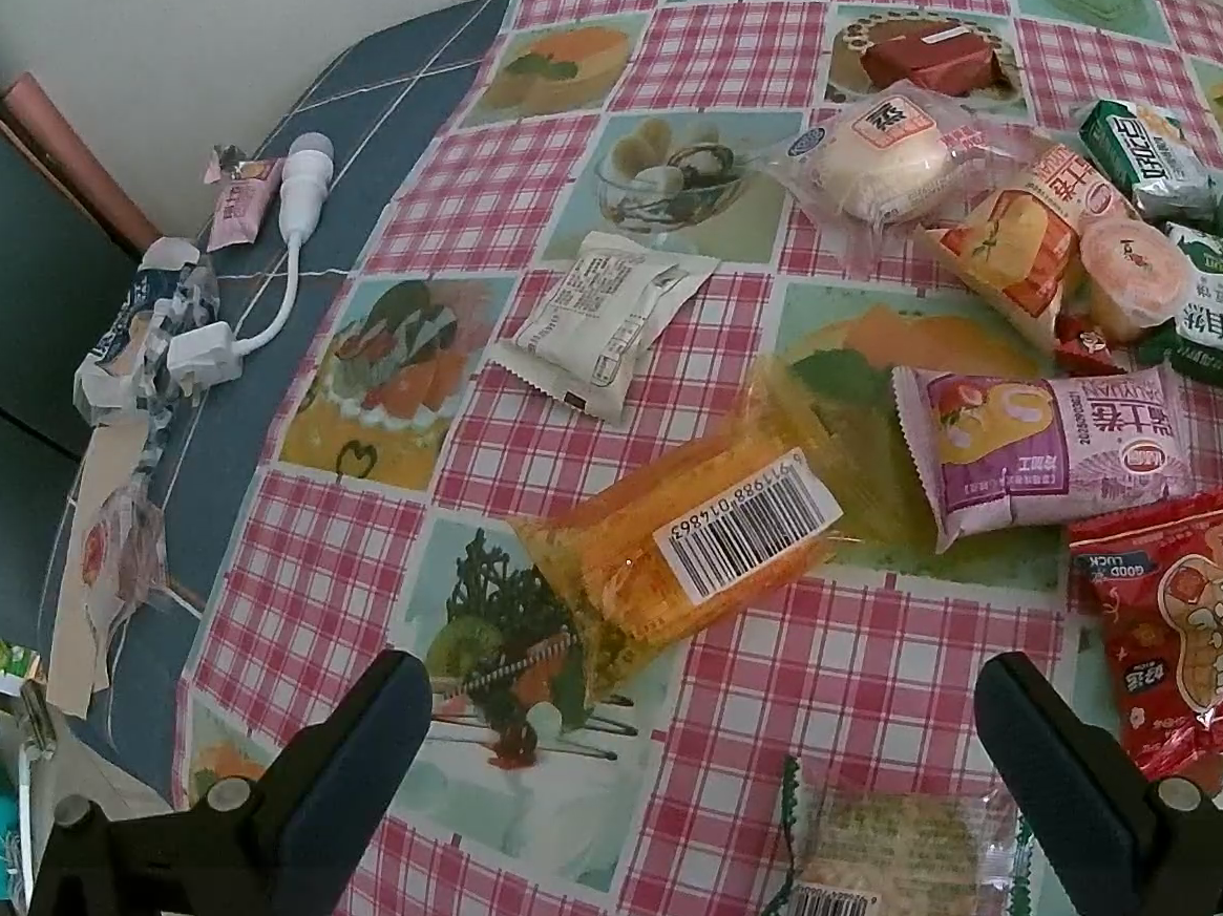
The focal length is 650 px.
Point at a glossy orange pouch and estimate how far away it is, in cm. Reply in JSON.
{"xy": [702, 545], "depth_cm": 19.1}
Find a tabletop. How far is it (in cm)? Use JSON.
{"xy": [786, 676], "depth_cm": 20.6}
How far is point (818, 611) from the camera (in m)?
0.213
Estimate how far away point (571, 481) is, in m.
0.257
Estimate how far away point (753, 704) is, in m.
0.205
